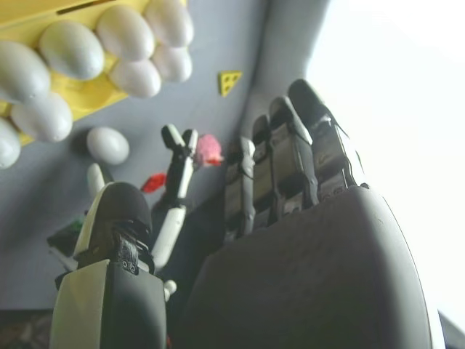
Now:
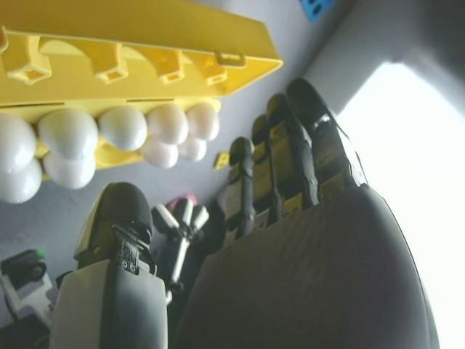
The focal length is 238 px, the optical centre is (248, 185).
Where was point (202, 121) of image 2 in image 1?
[168, 22]
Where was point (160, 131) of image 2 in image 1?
[123, 48]
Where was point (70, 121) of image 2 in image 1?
[3, 56]
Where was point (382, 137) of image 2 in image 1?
out of view
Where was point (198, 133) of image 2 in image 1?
[170, 40]
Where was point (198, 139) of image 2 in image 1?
[174, 48]
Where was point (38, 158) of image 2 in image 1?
[5, 117]
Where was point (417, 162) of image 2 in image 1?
out of view
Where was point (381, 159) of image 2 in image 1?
[421, 9]
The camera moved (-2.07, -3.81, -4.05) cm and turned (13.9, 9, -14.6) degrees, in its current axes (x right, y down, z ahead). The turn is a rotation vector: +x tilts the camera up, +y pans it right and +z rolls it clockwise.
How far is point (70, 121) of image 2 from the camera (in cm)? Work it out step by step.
Match in image 1: (3, 56)
Lens distortion: too large to triangulate
Depth by eye ≈ 18.3 cm
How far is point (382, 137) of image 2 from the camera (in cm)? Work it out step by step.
Match in image 1: out of view, so can't triangulate
Depth by eye ≈ 35.4 cm
